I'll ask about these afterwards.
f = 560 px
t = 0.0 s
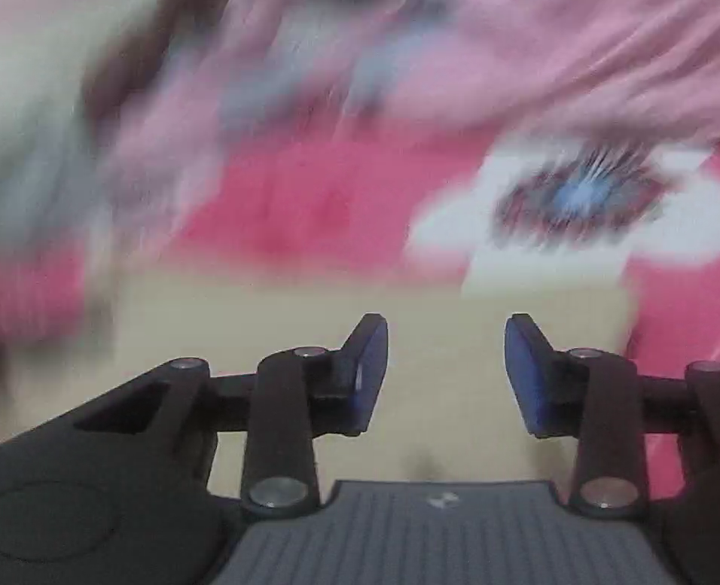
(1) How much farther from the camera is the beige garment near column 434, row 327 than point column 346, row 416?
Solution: 4.3 inches
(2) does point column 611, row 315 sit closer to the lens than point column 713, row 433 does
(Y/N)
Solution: N
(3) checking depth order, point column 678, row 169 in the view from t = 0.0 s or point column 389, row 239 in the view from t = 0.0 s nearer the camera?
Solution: Point column 678, row 169 in the view from t = 0.0 s
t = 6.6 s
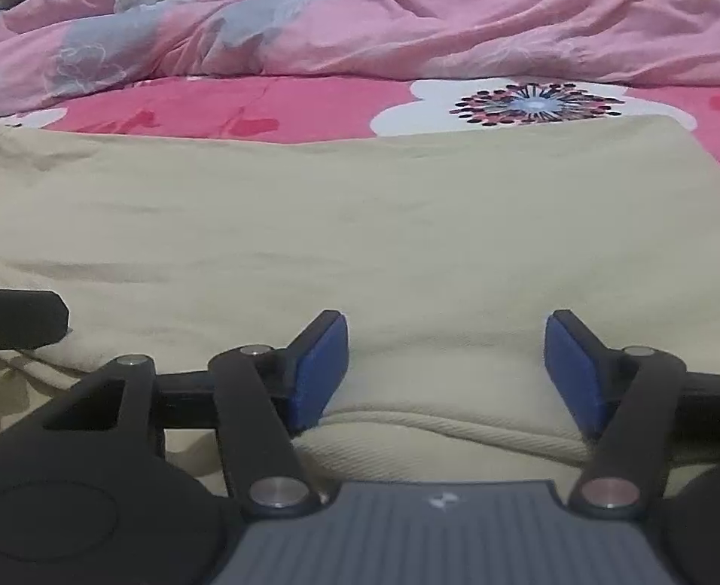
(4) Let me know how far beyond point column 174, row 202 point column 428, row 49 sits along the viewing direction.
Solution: 10.2 inches
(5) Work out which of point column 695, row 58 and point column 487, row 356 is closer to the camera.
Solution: Point column 487, row 356
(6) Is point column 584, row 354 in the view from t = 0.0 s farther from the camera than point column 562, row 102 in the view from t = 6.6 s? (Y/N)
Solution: N
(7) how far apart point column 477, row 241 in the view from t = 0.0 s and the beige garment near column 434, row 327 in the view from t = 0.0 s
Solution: 2.0 inches
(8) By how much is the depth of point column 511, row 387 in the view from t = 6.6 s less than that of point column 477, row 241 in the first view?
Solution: 4.3 inches
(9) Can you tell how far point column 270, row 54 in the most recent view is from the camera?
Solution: 22.8 inches
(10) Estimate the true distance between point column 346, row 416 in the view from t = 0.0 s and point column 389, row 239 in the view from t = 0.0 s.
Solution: 6.8 inches
